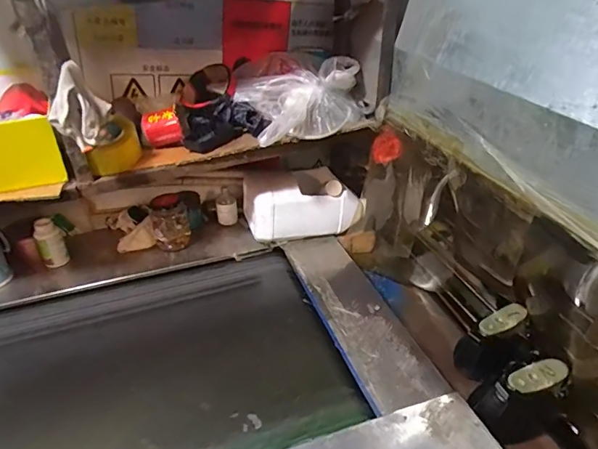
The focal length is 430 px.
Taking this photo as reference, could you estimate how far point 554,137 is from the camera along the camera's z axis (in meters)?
0.551

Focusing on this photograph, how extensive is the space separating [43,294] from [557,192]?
931 mm

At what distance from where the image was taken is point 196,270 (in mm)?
972

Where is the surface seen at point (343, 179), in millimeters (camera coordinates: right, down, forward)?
(129, -129, 1249)

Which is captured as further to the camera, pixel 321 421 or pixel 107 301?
pixel 107 301

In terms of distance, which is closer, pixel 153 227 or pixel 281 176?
pixel 153 227

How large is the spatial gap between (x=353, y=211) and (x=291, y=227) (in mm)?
156

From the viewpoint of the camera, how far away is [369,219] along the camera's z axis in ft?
3.498

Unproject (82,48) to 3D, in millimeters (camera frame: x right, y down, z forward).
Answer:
(-461, -374, 921)

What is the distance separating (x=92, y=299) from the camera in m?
0.890

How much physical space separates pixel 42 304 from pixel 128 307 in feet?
0.564

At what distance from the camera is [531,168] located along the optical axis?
599mm

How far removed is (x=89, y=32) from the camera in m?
0.871

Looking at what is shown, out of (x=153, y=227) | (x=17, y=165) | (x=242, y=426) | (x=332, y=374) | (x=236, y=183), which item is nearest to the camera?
(x=242, y=426)

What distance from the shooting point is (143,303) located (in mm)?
883

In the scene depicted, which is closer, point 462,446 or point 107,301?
point 462,446

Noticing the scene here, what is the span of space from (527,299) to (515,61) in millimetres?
401

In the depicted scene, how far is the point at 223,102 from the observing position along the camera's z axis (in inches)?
34.52

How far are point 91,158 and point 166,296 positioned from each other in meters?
0.312

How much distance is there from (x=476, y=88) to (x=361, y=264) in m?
0.551

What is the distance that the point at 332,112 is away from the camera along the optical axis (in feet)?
2.833

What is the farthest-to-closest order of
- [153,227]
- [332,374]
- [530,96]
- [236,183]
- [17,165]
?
[236,183]
[153,227]
[17,165]
[332,374]
[530,96]

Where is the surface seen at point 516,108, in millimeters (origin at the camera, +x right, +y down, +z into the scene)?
(299, -159, 595)
